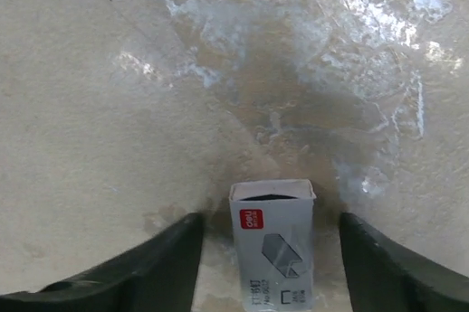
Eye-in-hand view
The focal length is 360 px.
> Tell me how far the end effector's fingertips are from the tiny white cardboard staple box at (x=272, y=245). Tell me briefly.
0.015 meters in a straight line.
